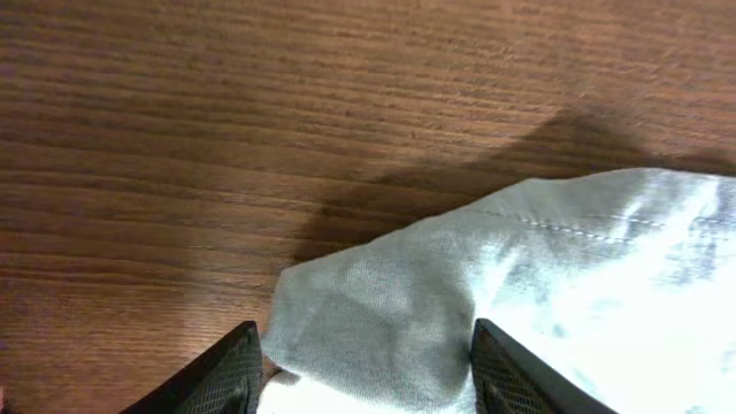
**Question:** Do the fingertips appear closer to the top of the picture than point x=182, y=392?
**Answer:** Yes.

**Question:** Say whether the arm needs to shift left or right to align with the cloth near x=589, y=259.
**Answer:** Hmm, right.

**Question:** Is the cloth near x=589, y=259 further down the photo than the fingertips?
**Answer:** No.

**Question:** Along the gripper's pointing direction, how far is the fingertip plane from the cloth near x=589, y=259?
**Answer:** 17 millimetres in the pointing direction.

